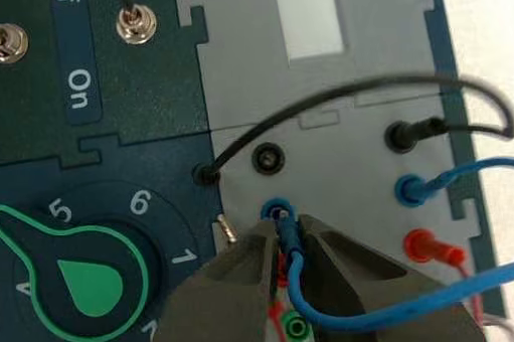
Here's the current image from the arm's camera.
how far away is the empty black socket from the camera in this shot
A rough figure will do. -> 175 mm
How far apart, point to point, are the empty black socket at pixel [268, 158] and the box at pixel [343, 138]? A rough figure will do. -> 33 mm
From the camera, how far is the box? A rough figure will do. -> 178 mm
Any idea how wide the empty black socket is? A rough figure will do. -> 13 mm
